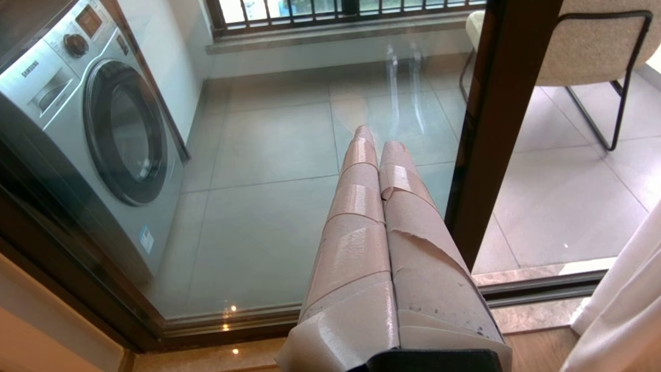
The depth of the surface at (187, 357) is 1127 millimetres.
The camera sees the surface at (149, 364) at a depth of 1125 millimetres.
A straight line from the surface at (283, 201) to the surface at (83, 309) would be 550 millimetres long.
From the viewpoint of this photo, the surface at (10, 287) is 712 millimetres away.
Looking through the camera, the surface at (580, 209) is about 1416 millimetres away.
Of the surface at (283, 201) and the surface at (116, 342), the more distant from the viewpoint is the surface at (116, 342).
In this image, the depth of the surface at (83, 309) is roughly 878 millimetres.
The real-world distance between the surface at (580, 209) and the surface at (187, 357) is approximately 1483 millimetres.
